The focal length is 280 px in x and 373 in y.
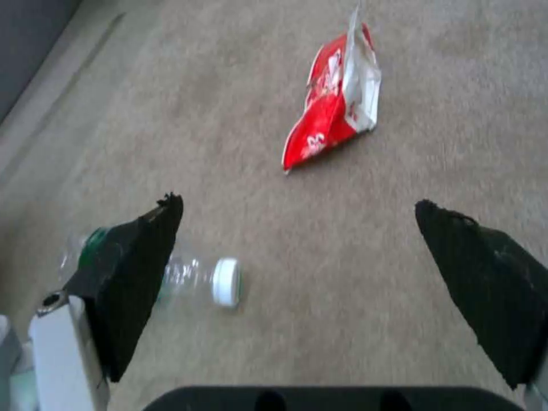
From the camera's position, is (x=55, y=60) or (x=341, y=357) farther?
(x=55, y=60)

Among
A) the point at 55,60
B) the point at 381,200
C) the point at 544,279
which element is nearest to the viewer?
the point at 544,279

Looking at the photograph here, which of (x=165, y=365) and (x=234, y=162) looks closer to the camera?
(x=165, y=365)

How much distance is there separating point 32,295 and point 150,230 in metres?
0.362

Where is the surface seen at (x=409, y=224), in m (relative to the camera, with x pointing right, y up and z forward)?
(0.115, -0.012, 0.236)

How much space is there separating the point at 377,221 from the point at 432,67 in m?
0.166

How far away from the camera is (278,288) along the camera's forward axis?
0.808 feet

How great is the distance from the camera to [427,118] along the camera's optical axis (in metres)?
0.280

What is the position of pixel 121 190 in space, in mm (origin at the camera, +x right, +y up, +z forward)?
(-211, 16, 382)

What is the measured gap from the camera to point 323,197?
10.84 inches

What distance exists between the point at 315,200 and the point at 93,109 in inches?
18.77

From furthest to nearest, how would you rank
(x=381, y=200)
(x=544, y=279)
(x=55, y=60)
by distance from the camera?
(x=55, y=60)
(x=381, y=200)
(x=544, y=279)

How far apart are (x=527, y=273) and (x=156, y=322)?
10.89 inches

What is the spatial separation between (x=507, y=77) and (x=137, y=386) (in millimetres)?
414

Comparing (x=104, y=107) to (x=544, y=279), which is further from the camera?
(x=104, y=107)

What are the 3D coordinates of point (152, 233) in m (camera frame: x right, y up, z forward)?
(-0.044, -0.007, 0.100)

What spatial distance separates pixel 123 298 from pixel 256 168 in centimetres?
24.7

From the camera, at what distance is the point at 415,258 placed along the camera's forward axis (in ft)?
0.728

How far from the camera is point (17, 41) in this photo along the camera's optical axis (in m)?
0.700

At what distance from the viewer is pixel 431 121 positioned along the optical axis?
27.7cm

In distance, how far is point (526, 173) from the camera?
0.225 metres

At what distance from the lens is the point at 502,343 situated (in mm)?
77

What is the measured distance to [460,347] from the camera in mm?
186
